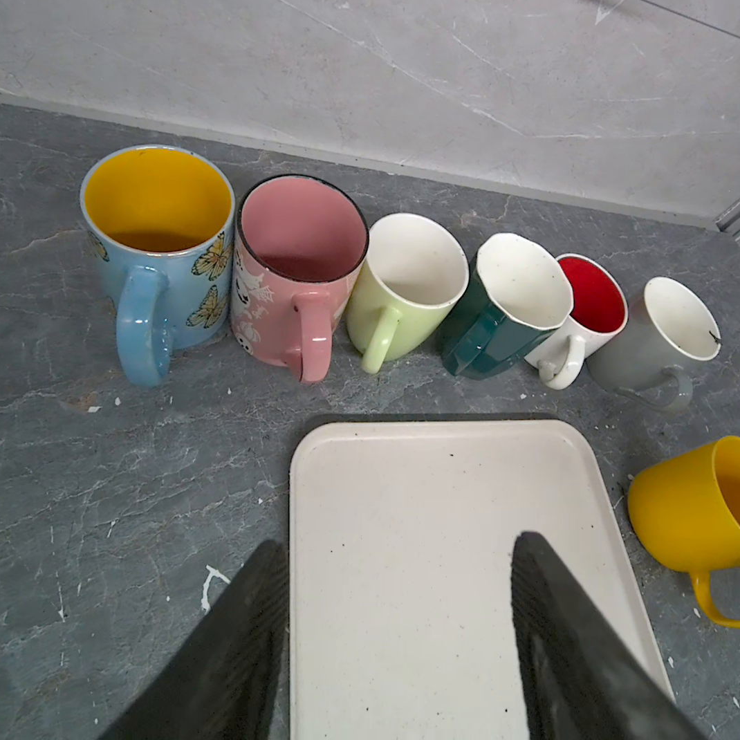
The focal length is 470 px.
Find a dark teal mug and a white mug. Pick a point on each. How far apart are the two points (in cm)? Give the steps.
Dark teal mug: pixel (520, 268), depth ≈ 38.8 cm
White mug: pixel (593, 297), depth ≈ 45.7 cm
Offset across the image ≈ 9.2 cm
Depth offset = 45.7 - 38.8 = 6.9 cm
Straight-line distance = sqrt(offset across the image^2 + depth offset^2) = sqrt(9.2^2 + 6.9^2) = 11.5 cm
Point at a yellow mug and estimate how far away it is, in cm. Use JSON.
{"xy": [714, 507], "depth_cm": 33.6}
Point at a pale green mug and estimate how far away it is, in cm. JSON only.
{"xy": [418, 265], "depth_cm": 38.5}
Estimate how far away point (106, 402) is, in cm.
32.1
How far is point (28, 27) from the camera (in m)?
0.403
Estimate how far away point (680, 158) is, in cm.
65.5
